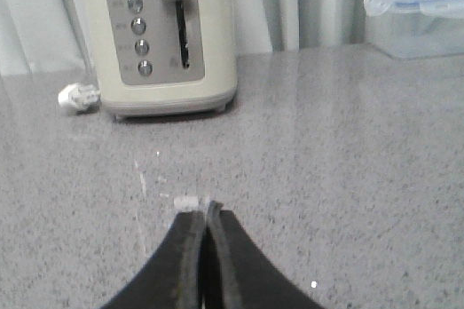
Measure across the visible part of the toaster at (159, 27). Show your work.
Real size ≈ 13.8 cm
Edges: (90, 32), (232, 23)
Size in pixels = √((232 - 90)² + (32 - 23)²) = 142 px
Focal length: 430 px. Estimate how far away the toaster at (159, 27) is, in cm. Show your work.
Depth = focal length × real size / size in pixels = 430 × 13.8 / 142 = 41.8 cm
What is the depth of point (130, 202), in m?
0.327
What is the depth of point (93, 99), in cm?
50.3
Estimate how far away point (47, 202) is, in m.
0.339
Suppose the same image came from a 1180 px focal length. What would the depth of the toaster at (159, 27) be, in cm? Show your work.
Depth = focal length × real size / size in pixels = 1180 × 13.8 / 142 = 114.7 cm
